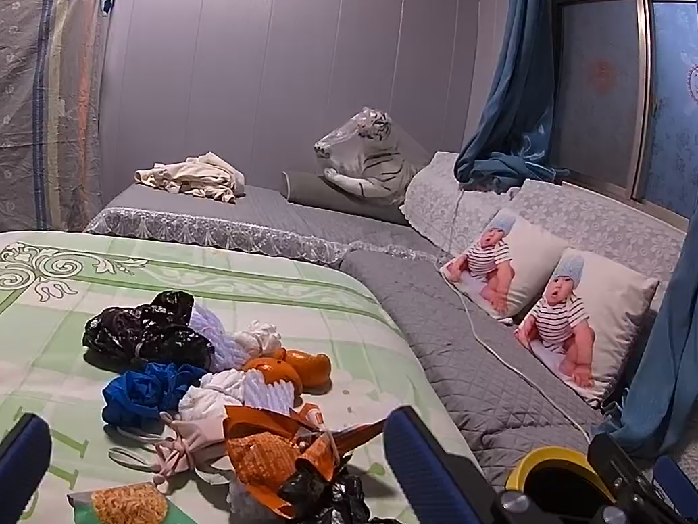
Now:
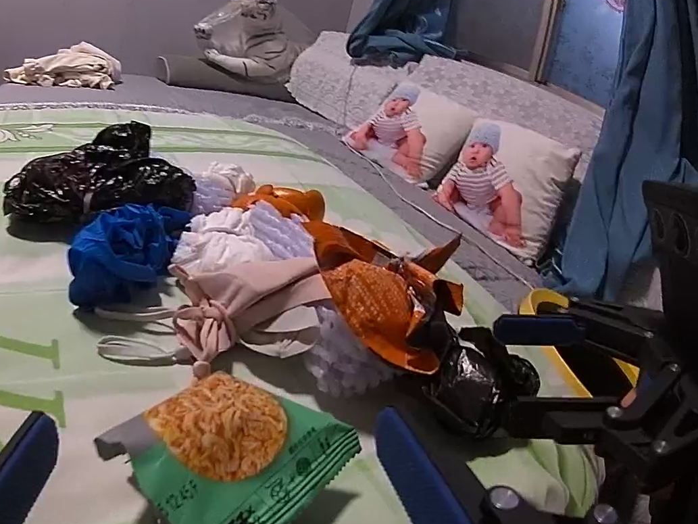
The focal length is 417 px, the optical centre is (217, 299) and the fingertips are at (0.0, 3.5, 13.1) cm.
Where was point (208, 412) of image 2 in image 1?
[123, 499]
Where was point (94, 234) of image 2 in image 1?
[120, 384]
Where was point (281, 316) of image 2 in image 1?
[221, 458]
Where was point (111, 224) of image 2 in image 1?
[132, 379]
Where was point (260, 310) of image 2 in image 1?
[210, 451]
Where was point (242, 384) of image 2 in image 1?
[156, 492]
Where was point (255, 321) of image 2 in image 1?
[207, 457]
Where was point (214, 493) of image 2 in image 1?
out of view
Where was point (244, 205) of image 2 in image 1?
[249, 368]
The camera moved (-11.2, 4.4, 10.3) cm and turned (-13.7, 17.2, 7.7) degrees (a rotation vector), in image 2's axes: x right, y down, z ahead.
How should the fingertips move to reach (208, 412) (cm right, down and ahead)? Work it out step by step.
In image 1: (123, 499)
Lens distortion: large, but it mostly cancels out here
Without the rotation = (123, 499) rotated by (13.7, -17.2, -7.7) degrees = (16, 420)
Shift in x = 16 - 208 = -192 px
Pixels from centre = 16 - 217 = -201 px
Depth = (focal length * move right - pixels from centre * move ahead) / shift = (417 * (-11.2) - (-201) * 10.3) / (-192) = (-4670.4 - (-2070.3)) / (-192) = -2600.1 / (-192) = 13.5 cm
Right of the camera = (x - centre x) * depth / focal length = (208 - 217) * 13.5 / 417 = -0.3 cm
Down from the camera = (y - centre y) * depth / focal length = (412 - 299) * 13.5 / 417 = 3.7 cm
Offset = (right, down, depth) - fingertips = (-0.3, 3.7, 13.5) - (0.0, 3.5, 13.1) = (-0.3, 0.2, 0.4) cm
Between the fingers? yes
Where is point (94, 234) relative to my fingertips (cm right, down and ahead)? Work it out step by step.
In image 1: (120, 384)
Lens distortion: small
Without the rotation = (120, 384) rotated by (13.7, -17.2, -7.7) degrees = (-15, 309)
Shift in x = -15 - 94 = -109 px
Pixels from centre = -15 - 217 = -232 px
Depth = (focal length * move right - pixels from centre * move ahead) / shift = (417 * (-11.2) - (-232) * 10.3) / (-109) = (-4670.4 - (-2389.6)) / (-109) = -2280.8 / (-109) = 20.9 cm
Right of the camera: about -6.4 cm
Down from the camera: about -3.3 cm
Offset = (right, down, depth) - fingertips = (-6.4, -3.3, 20.9) - (0.0, 3.5, 13.1) = (-6.4, -6.8, 7.8) cm
Between the fingers? no
